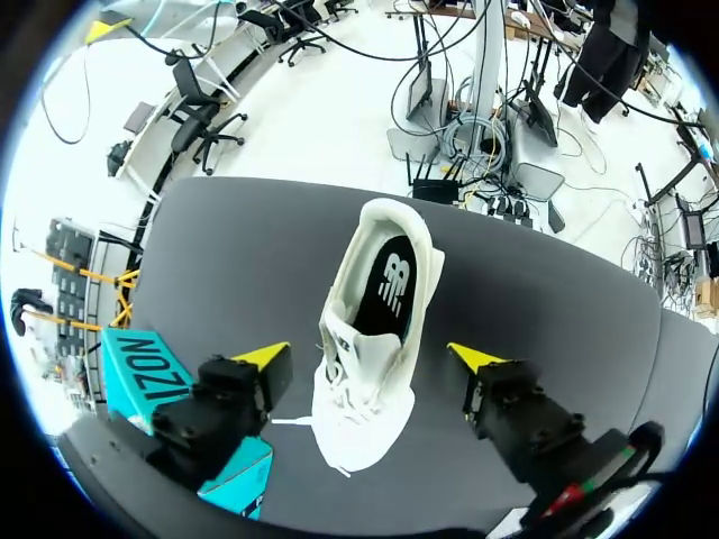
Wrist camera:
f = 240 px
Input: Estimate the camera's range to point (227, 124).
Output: About 166.5 centimetres.
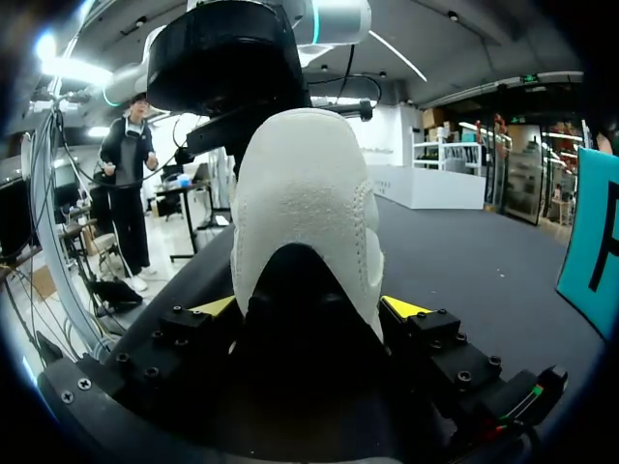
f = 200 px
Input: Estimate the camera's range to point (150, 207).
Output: About 398.2 centimetres.
